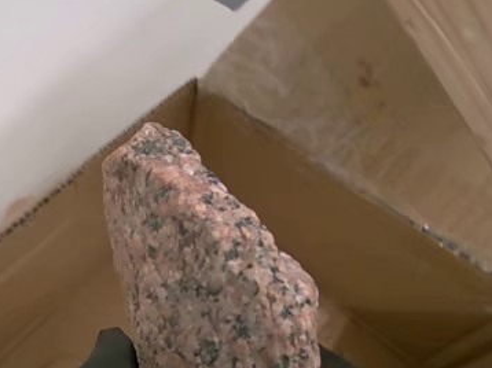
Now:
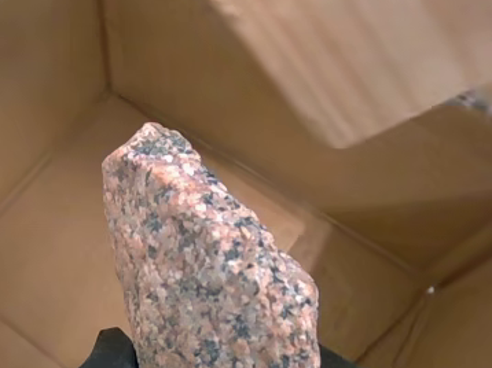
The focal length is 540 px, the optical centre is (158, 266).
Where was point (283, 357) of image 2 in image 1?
moved
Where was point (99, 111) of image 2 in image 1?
hidden
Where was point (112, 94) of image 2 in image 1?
hidden
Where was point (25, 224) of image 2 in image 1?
[108, 289]
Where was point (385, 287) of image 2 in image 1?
out of view
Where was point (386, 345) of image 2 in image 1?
out of view
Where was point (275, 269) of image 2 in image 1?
moved
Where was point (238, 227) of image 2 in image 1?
moved
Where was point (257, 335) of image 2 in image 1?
moved
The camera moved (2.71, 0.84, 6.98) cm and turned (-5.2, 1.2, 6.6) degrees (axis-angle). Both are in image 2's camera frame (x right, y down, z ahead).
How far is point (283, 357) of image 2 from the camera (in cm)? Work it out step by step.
Same point in image 1: it moved, so can't triangulate
Depth by eye ≈ 7.5 cm
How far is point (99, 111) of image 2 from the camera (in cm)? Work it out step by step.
Same point in image 1: hidden, so can't triangulate
Depth by eye ≈ 28.3 cm
